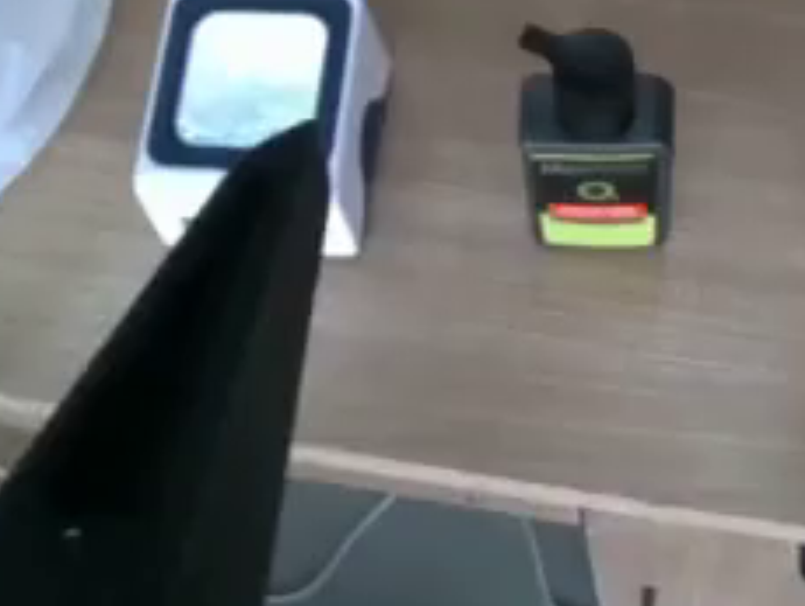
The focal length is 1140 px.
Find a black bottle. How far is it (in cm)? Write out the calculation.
Location: (589, 106)
Edge pixels: (519, 136), (670, 136)
Apparent size = 670 − 519 = 151 px
Physical size ≈ 6.1 cm
Distance = focal length × physical size / apparent size = 1140 × 6.1 / 151 = 46.1 cm
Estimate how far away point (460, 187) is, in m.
0.571
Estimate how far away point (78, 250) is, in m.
0.552
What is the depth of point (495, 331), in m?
0.540
